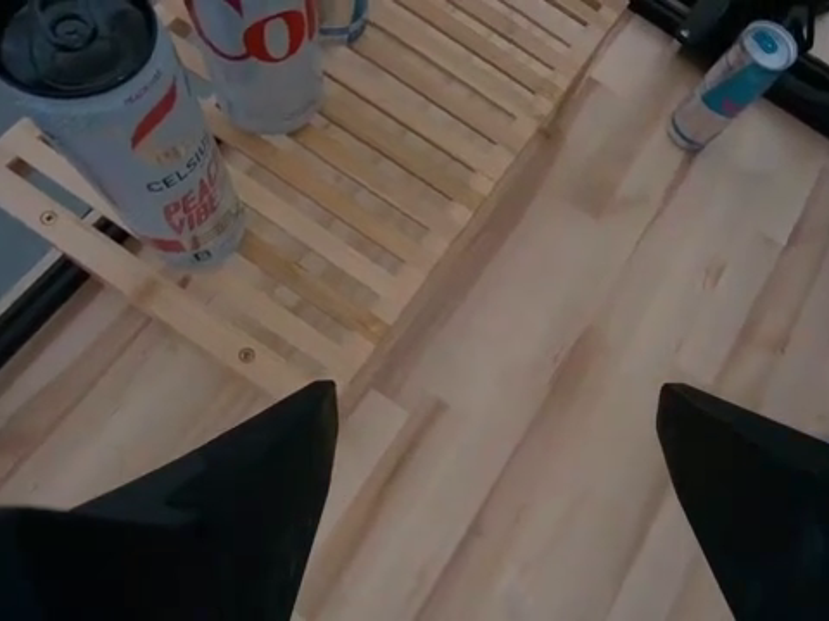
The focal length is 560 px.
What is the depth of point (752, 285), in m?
0.579
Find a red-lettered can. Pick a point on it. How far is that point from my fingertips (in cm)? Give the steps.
Where the fingertips would meet: pixel (511, 413), depth ≈ 11.0 cm
Red-lettered can: pixel (258, 33), depth ≈ 26.9 cm
Ahead = object depth - fingertip depth = 26.9 - 11.0 = 15.9 cm
Right of the fingertips ≈ -10.8 cm
Down from the fingertips ≈ -15.6 cm
Straight-line distance = sqrt(ahead^2 + right^2 + down^2) = sqrt(15.9^2 + (-10.8)^2 + (-15.6)^2) = 24.8 cm
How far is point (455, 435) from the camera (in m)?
0.488
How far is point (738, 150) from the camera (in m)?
0.625
